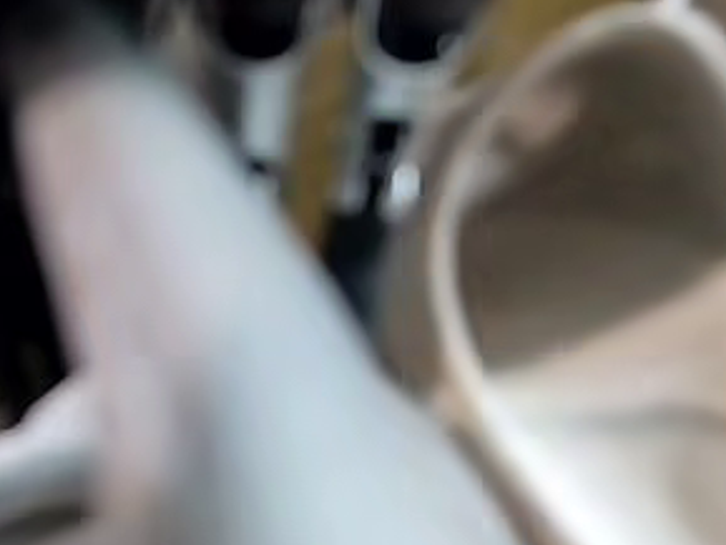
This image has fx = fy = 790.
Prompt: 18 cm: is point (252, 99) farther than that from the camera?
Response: nope

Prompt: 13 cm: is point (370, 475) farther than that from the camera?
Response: nope

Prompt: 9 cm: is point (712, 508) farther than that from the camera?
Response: yep

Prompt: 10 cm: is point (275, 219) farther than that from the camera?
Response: nope

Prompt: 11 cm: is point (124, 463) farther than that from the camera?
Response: nope

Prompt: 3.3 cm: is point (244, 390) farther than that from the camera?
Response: yep

